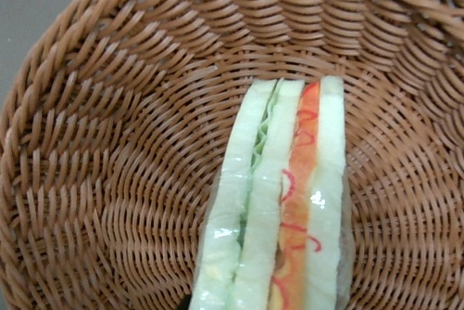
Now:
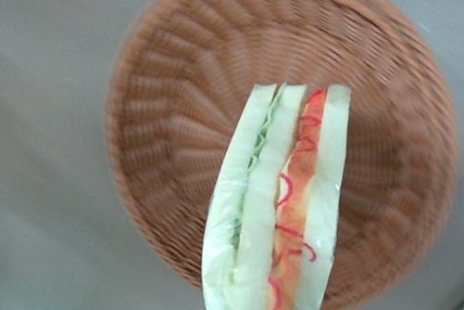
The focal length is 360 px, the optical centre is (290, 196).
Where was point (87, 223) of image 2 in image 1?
out of view
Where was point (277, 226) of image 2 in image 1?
moved
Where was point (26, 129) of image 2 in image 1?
out of view
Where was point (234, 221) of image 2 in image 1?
moved
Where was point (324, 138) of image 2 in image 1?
moved
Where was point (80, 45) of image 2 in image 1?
out of view
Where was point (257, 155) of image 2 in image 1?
moved
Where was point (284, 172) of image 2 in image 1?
moved
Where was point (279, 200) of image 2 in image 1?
moved
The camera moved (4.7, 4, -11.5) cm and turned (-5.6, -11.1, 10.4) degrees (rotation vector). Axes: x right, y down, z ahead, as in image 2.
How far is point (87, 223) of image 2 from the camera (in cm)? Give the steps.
Same point in image 1: out of view, so can't triangulate
Depth by eye ≈ 43.0 cm
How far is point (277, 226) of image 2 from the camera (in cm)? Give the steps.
Same point in image 1: it moved, so can't triangulate
Depth by eye ≈ 12.8 cm
